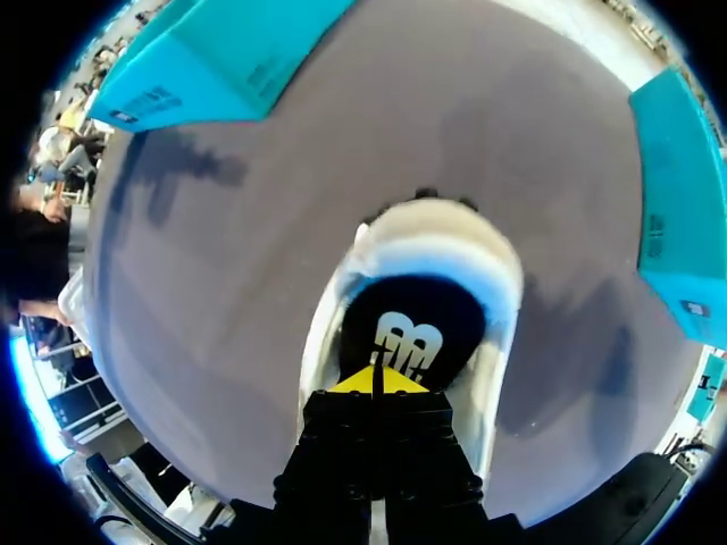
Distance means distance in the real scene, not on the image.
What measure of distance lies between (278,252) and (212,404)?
0.203m

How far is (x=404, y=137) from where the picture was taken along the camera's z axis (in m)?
0.159

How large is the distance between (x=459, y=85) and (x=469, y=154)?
2.93 inches

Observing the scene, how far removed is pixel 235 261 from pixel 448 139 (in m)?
0.201

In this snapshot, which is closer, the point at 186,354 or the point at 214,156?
the point at 214,156

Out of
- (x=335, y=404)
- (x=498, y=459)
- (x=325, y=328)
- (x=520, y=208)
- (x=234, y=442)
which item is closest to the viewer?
(x=335, y=404)

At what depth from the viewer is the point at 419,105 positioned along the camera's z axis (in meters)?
0.155

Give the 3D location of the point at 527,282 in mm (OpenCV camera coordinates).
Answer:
(115, 2, 161)

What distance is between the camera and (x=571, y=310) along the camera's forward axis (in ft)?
0.521

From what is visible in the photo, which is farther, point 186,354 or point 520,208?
point 186,354

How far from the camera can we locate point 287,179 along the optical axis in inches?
6.68

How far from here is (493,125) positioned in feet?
0.495

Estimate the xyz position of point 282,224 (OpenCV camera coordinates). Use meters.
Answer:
(-0.076, -0.043, 0.173)

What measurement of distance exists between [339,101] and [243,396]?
0.290 metres

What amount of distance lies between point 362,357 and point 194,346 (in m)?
0.212

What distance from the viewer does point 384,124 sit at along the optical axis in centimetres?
15.9

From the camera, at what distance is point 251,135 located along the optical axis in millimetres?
169

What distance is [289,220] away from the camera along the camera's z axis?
17.2cm

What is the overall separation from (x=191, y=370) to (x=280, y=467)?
0.153 meters

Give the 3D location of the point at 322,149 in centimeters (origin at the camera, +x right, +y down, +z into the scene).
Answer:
(-4.5, -10.3, 16.5)

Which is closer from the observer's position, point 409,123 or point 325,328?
point 325,328

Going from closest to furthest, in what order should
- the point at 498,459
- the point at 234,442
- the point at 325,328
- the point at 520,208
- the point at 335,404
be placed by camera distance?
the point at 335,404, the point at 325,328, the point at 520,208, the point at 498,459, the point at 234,442

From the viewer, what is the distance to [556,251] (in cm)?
15.6
